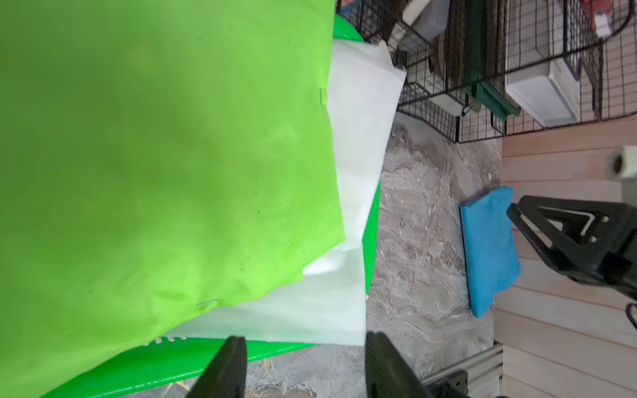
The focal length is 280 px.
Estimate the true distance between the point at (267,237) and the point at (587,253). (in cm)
28.4 cm.
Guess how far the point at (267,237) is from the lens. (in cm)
16.7 cm.
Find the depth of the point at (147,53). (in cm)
11.4 cm.
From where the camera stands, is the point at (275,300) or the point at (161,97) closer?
The point at (161,97).
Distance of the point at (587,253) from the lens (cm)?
25.6 cm.
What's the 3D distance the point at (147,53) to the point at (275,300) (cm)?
15.9 cm.
